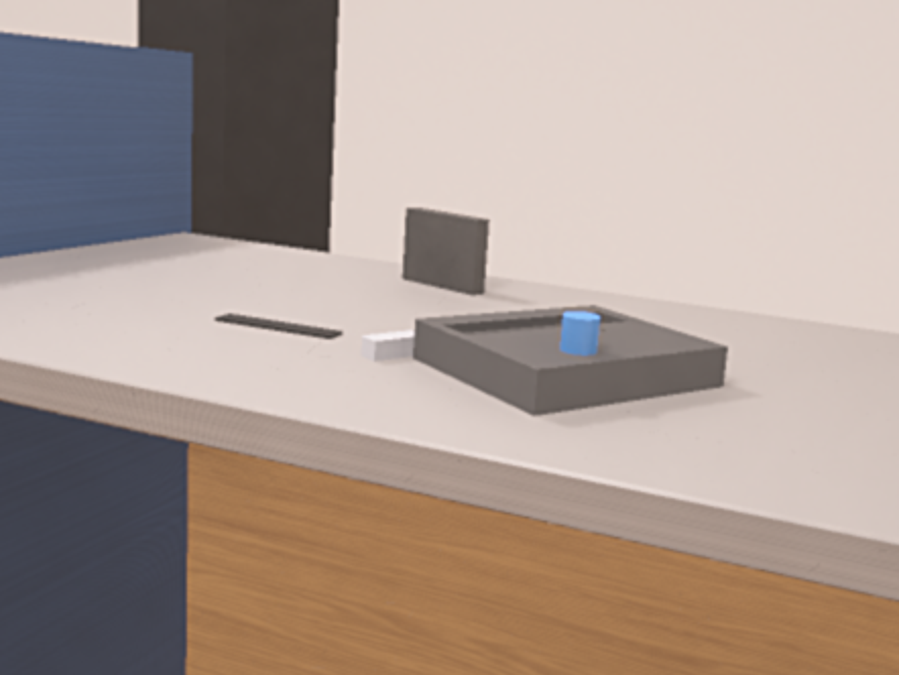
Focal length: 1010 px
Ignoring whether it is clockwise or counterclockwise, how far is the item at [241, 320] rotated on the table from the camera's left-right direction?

22°

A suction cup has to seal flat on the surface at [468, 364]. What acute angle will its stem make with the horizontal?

0°

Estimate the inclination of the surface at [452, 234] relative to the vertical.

0°

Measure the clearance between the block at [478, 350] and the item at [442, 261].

0.179 m

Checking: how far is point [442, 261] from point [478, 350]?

0.337 m

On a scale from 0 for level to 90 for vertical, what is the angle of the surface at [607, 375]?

90°

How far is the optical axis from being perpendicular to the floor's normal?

13°

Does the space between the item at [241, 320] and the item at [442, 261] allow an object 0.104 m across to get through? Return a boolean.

True

